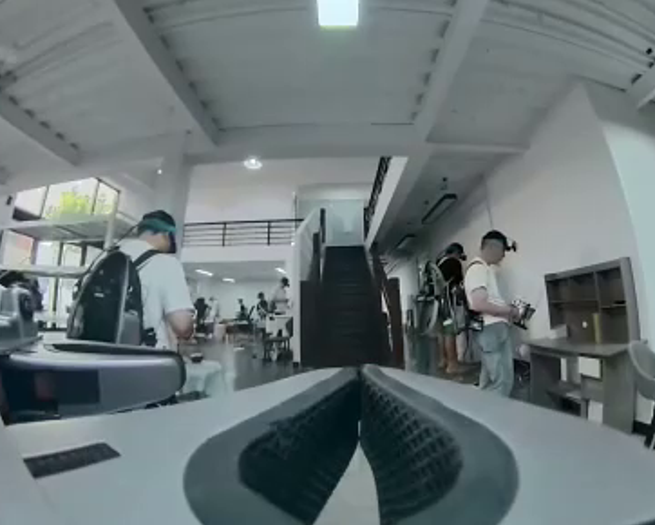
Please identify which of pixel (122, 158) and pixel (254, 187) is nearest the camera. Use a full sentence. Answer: Checking pixel (122, 158) against pixel (254, 187), the one with less depth is pixel (122, 158).
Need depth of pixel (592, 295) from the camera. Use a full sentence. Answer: Relative to the camera, pixel (592, 295) sits at a depth of 1.69 m.
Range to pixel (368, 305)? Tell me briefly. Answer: The picture puts pixel (368, 305) at a depth of 6.07 m.
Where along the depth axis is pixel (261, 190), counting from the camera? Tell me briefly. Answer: The distance from the camera to pixel (261, 190) is 5.61 m.
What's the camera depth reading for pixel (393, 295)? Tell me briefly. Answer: Pixel (393, 295) sits 4.40 m from the camera.
